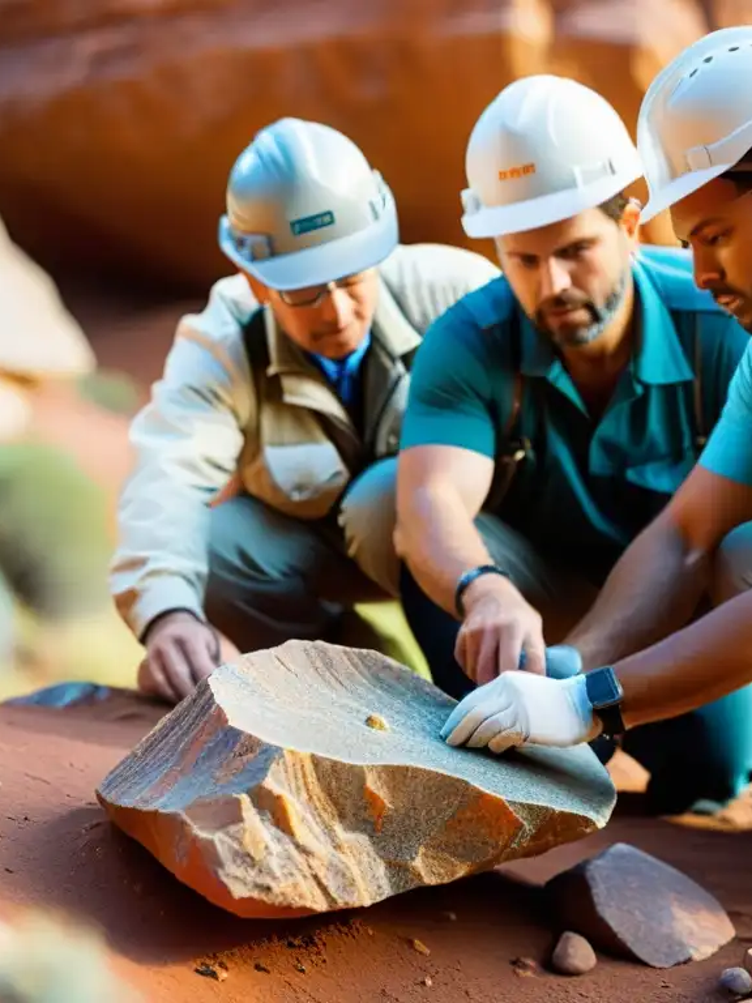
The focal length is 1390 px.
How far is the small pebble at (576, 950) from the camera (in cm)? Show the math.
Edges: (549, 957), (597, 957)
Physical size ≈ 7.1 cm
Size in pixels = 597 - 549 = 48 px
Distance = focal length * physical size / size in pixels = 1390 * 7.1 / 48 = 205.6 cm
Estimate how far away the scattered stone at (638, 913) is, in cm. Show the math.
Edges: (567, 869), (719, 950)
Physical size ≈ 27.3 cm
Size in pixels = sqrt((719 - 567)^2 + (950 - 869)^2) = 172 px
Distance = focal length * physical size / size in pixels = 1390 * 27.3 / 172 = 220.6 cm
